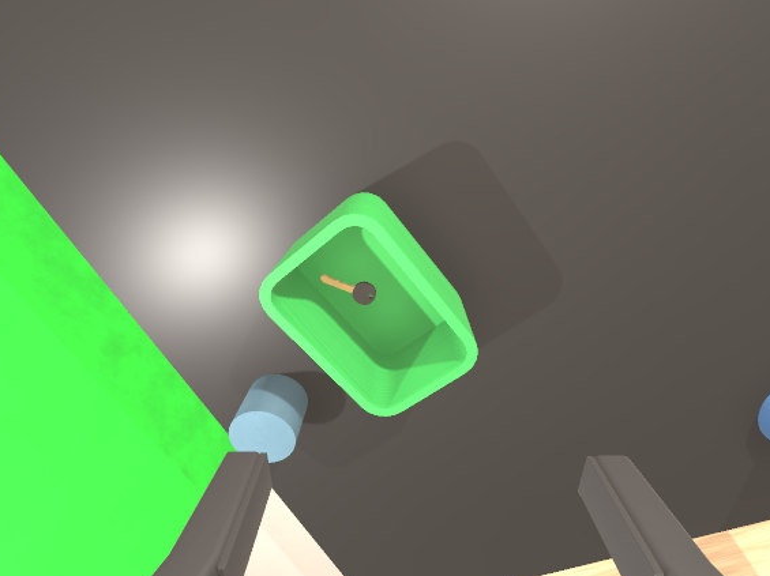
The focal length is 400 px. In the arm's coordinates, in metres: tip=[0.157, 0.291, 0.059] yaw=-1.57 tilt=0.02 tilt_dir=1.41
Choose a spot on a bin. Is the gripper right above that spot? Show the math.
Bin: pixel (378, 334)
Spot straight below the gripper: (409, 273)
Error right in the image ~ -0.024 m
Error up in the image ~ -0.085 m
Image right, in the arm's axes = (cos(yaw), sin(yaw)) = (cos(-1.57), sin(-1.57)) = (0.001, -1.000)
Image up, in the arm's axes = (-sin(yaw), cos(yaw)) = (1.000, 0.001)
Move = error right * image right + error up * image up = -0.024 * (0.001, -1.000) + (-0.085) * (1.000, 0.001) = (-0.085, 0.024) m
Goal = tip + move = (0.157, 0.291) + (-0.085, 0.024) = (0.072, 0.315) m
Distance to move = sqrt((-0.085)**2 + 0.024**2) = 0.088 m
Lined up (within 0.02 m)? 0.088 >= 0.02, so no
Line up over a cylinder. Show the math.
Cylinder: pixel (270, 417)
Spot straight below the gripper: (409, 273)
Error right in the image ~ -0.112 m
Error up in the image ~ -0.137 m
Image right, in the arm's axes = (cos(yaw), sin(yaw)) = (cos(-1.57), sin(-1.57)) = (0.001, -1.000)
Image up, in the arm's axes = (-sin(yaw), cos(yaw)) = (1.000, 0.001)
Move = error right * image right + error up * image up = -0.112 * (0.001, -1.000) + (-0.137) * (1.000, 0.001) = (-0.137, 0.112) m
Goal = tip + move = (0.157, 0.291) + (-0.137, 0.112) = (0.020, 0.403) m
Distance to move = sqrt((-0.137)**2 + 0.112**2) = 0.177 m
Lined up to begin with (within 0.02 m)? 0.177 >= 0.02, so no
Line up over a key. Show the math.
Key: pixel (356, 290)
Spot straight below the gripper: (409, 273)
Error right in the image ~ -0.041 m
Error up in the image ~ -0.041 m
Image right, in the arm's axes = (cos(yaw), sin(yaw)) = (cos(-1.57), sin(-1.57)) = (0.001, -1.000)
Image up, in the arm's axes = (-sin(yaw), cos(yaw)) = (1.000, 0.001)
Move = error right * image right + error up * image up = -0.041 * (0.001, -1.000) + (-0.041) * (1.000, 0.001) = (-0.041, 0.041) m
Goal = tip + move = (0.157, 0.291) + (-0.041, 0.041) = (0.116, 0.332) m
Distance to move = sqrt((-0.041)**2 + 0.041**2) = 0.058 m
Lined up to begin with (within 0.02 m)? 0.058 >= 0.02, so no
